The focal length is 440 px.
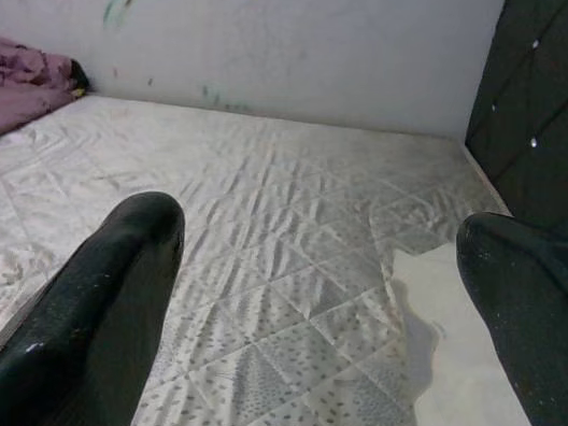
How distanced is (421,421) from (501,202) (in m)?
0.717

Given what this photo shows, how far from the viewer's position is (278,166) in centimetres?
109.4

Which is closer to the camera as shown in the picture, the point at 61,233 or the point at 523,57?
the point at 61,233

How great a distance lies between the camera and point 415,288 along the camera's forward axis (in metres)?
0.610

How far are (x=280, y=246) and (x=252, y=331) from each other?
0.692 feet

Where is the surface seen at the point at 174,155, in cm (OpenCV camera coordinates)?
(-27.4, -14.6, 110.2)

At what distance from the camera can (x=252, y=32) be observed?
51.41 inches

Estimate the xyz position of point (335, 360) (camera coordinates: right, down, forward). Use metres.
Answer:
(0.070, 0.200, 0.597)

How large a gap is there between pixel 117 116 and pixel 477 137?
1055 mm

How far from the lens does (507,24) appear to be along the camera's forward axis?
1.102 meters

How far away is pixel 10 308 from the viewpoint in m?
0.631

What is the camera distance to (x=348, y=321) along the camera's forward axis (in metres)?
0.661

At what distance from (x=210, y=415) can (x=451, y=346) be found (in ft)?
0.935

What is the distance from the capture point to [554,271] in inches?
2.81

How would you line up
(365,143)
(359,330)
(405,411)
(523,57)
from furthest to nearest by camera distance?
(365,143) > (523,57) > (359,330) > (405,411)

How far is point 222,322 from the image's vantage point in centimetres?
63.7

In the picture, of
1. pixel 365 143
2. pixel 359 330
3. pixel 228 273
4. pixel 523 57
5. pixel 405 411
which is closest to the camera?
pixel 405 411

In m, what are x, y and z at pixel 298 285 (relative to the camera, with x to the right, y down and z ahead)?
(0.024, 0.118, 0.719)

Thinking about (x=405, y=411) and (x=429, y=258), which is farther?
(x=429, y=258)

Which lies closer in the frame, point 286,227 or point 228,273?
point 228,273

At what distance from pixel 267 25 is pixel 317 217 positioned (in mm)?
703

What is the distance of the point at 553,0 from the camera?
0.892 metres

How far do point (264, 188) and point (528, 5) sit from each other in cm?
76.3
